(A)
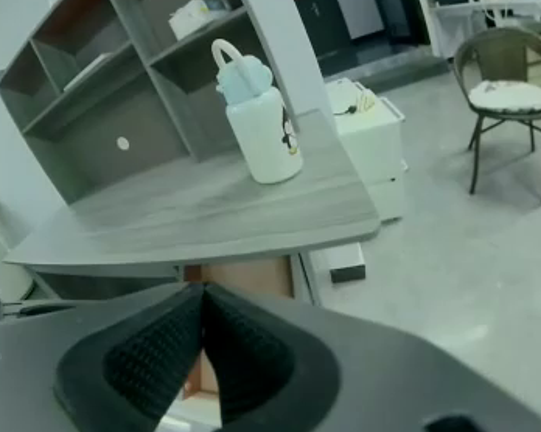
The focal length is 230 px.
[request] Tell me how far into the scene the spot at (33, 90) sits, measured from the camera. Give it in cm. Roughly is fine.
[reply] 50 cm
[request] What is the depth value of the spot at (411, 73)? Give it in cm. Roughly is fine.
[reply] 247 cm
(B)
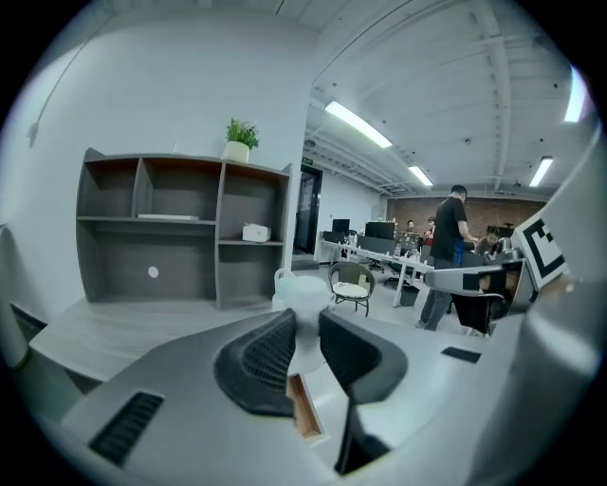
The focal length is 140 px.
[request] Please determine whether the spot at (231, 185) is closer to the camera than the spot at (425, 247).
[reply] Yes
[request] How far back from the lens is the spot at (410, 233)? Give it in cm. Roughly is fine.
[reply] 193 cm
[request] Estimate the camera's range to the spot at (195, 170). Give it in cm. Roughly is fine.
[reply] 44 cm
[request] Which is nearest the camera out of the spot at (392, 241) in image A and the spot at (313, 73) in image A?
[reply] The spot at (313, 73) in image A
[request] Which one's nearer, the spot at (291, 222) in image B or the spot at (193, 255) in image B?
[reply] The spot at (193, 255) in image B
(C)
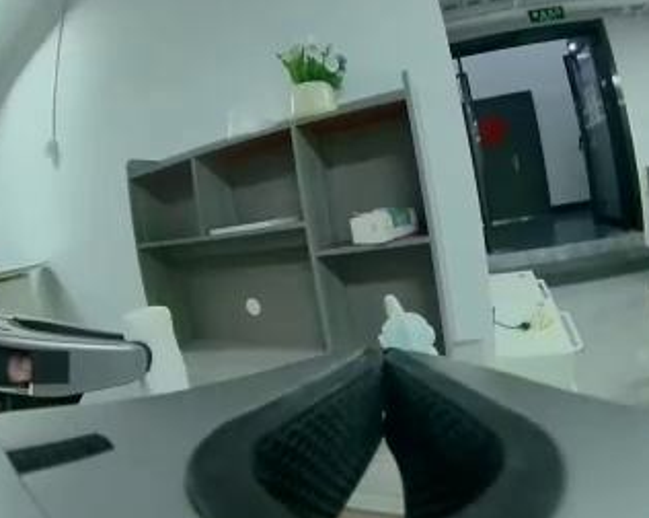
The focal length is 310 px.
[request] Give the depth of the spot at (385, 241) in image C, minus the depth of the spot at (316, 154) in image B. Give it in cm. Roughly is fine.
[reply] -258 cm
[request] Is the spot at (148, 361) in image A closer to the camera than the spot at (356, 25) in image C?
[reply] Yes
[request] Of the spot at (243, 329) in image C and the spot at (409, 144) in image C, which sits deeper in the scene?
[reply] The spot at (243, 329) in image C
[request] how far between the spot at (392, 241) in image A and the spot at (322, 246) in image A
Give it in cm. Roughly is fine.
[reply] 96 cm
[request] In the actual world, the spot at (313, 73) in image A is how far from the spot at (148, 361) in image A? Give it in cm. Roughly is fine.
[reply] 61 cm
